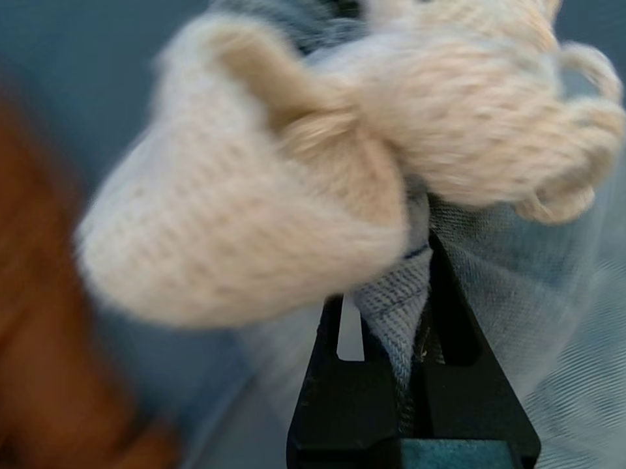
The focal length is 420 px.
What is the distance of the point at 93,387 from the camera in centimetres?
22.6

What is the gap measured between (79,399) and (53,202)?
0.342ft

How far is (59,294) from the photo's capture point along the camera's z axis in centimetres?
23.3

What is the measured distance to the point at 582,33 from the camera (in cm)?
26.0

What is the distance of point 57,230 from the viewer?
23.6cm

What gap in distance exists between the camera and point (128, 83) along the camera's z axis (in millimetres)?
256

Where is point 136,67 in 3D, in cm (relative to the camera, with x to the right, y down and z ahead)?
(-10.3, -9.9, 25.6)

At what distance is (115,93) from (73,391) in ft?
0.545

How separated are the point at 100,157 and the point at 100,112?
28 millimetres

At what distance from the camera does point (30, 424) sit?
0.730 ft

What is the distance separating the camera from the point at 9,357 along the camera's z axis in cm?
23.0

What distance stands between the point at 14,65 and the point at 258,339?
21.0 centimetres

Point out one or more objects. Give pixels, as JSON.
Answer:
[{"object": "denim", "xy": [583, 325]}]

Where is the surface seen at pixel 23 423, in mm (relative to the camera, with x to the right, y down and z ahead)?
(-145, 95, 223)

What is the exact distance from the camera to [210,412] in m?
0.243
